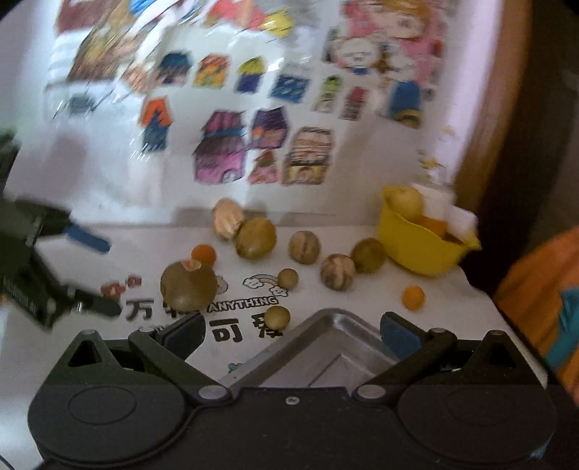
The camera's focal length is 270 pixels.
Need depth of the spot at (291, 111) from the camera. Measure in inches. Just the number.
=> 14.3
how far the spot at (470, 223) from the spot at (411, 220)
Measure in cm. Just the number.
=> 14.1
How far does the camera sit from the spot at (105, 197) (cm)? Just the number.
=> 32.6
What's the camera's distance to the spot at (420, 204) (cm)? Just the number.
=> 37.9
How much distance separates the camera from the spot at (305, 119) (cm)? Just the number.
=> 37.9
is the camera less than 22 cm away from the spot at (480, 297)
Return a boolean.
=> false
